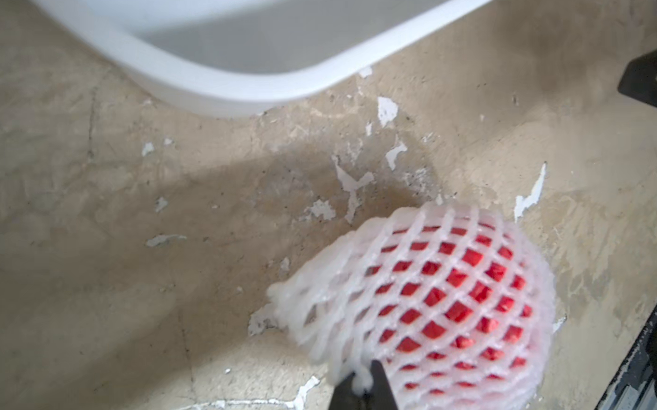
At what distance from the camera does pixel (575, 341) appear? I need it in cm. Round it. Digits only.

23

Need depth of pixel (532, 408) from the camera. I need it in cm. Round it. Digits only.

21

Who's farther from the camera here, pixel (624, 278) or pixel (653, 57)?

pixel (624, 278)

